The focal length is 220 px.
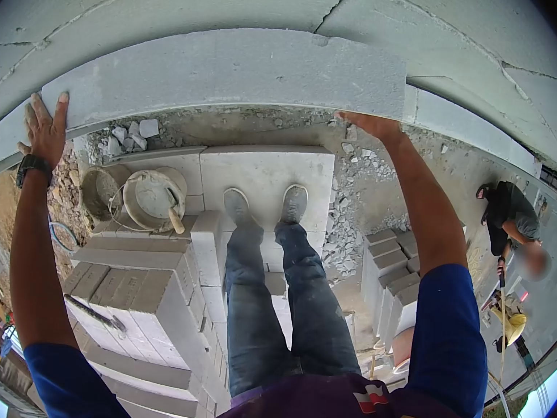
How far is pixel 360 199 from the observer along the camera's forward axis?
4.092 ft

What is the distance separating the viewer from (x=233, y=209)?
0.969 meters

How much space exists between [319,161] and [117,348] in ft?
4.068

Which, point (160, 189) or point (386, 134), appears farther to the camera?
point (160, 189)

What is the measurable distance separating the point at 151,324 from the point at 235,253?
1.291 ft

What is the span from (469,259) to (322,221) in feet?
6.122

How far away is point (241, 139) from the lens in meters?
1.093

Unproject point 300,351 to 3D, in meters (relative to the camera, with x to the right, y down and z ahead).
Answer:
(0.062, 0.368, 0.488)

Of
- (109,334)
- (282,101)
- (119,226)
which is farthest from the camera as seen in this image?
(119,226)

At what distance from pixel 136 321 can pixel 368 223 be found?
1317 mm

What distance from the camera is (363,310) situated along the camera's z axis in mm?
1763

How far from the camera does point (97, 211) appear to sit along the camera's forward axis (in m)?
0.810

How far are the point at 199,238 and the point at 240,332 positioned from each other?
436mm

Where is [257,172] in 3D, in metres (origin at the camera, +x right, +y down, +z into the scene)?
(-0.093, -0.158, 0.963)

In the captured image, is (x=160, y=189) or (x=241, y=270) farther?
(x=160, y=189)

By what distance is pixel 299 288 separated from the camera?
0.667 m

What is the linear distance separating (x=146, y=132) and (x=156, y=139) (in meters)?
0.072

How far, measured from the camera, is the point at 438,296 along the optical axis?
0.213 metres

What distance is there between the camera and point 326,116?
41.13 inches

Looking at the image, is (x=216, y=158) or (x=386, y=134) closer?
(x=386, y=134)

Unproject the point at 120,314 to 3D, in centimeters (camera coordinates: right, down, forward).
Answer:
(-49.9, 33.2, 51.4)

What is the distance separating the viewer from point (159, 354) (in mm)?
633

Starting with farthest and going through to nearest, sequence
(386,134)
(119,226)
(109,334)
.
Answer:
(119,226) > (109,334) > (386,134)
